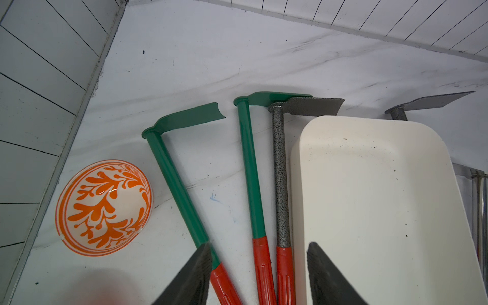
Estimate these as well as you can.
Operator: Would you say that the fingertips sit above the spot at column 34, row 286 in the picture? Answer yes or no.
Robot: yes
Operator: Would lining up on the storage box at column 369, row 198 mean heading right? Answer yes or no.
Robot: yes
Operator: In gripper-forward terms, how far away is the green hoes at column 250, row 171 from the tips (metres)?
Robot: 0.179 metres
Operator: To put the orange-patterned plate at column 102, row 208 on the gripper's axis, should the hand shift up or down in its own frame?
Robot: down
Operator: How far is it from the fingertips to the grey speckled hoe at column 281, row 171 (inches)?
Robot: 8.1 inches
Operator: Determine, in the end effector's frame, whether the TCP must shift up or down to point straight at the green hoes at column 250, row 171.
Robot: down
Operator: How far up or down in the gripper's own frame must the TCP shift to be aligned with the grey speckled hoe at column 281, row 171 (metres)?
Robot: down by 0.071 metres
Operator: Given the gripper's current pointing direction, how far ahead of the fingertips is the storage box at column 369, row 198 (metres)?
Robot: 0.189 metres
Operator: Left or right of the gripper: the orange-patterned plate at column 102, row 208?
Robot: left
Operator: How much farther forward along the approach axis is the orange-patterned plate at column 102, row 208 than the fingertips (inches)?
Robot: 5.1 inches
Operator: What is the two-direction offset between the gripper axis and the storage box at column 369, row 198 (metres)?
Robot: right by 0.223 metres and down by 0.128 metres
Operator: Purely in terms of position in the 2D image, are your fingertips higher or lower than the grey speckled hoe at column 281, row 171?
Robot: lower
